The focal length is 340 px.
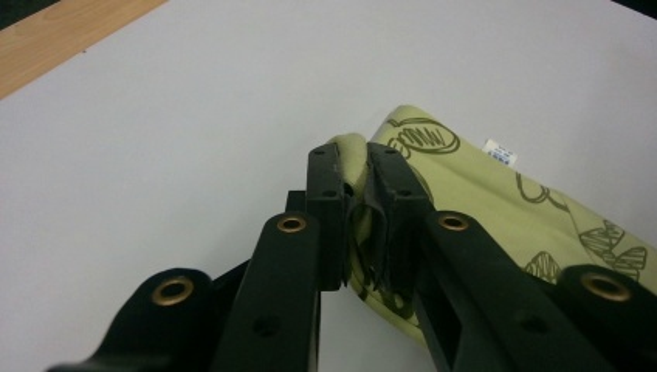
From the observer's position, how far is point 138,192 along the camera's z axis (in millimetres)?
213

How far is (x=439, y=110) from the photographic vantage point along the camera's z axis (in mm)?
272

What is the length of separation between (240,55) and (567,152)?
274mm

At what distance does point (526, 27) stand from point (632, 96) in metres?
0.114

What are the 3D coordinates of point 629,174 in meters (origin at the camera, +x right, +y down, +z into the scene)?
(0.232, -0.009, 0.257)

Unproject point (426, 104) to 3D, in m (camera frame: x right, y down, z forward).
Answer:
(0.080, -0.067, 0.274)

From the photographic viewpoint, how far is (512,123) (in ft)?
0.894

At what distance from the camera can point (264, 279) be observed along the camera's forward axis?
6.1 centimetres

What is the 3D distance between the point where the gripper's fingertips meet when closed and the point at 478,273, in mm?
55

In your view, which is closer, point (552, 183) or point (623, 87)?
point (552, 183)

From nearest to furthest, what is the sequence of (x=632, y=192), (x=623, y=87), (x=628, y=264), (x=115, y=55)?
1. (x=628, y=264)
2. (x=632, y=192)
3. (x=115, y=55)
4. (x=623, y=87)

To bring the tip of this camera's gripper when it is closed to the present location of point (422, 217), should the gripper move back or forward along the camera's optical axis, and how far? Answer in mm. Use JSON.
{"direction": "back", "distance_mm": 29}

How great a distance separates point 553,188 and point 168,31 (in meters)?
0.335

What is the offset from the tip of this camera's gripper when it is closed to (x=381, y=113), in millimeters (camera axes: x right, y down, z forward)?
(32, -59, 152)

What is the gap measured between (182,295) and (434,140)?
0.214 m

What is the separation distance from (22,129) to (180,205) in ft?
0.434

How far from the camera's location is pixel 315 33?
30.0 centimetres

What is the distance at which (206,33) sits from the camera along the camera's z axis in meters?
0.289

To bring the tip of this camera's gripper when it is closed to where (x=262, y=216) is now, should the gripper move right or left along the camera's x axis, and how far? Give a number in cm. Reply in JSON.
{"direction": "left", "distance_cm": 5.2}

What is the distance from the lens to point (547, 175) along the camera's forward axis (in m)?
0.250

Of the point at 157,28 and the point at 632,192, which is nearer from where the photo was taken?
the point at 632,192

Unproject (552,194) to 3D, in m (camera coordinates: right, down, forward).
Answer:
(0.159, 0.006, 0.238)

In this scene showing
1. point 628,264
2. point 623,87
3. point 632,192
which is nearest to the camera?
point 628,264

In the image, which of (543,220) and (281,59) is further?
(281,59)

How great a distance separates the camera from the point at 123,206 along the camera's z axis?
0.680 ft

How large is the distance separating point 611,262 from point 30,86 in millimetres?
430

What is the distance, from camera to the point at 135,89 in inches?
9.99
